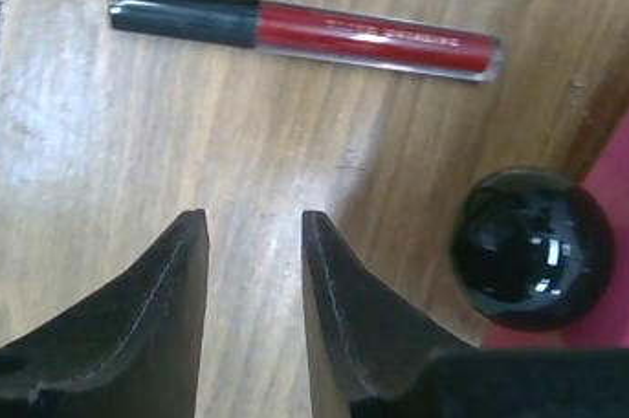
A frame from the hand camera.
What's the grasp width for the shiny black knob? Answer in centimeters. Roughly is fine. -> Roughly 3 centimeters
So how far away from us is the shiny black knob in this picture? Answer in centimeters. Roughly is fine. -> Roughly 13 centimeters
